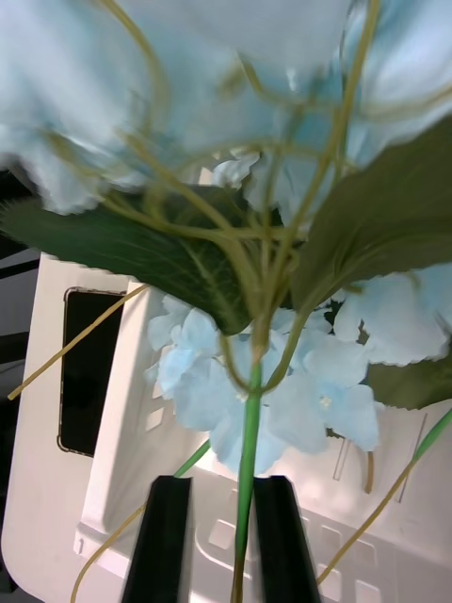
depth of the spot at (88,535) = 23.7 cm
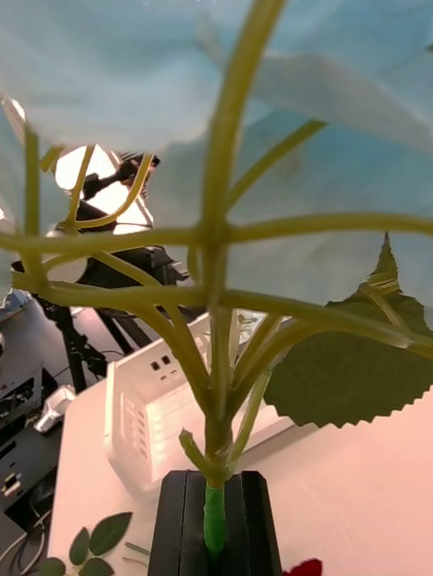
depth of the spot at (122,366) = 82.8 cm
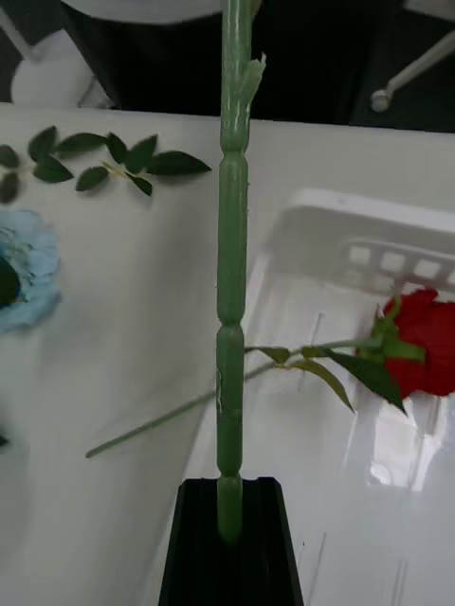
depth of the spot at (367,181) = 38.8 cm
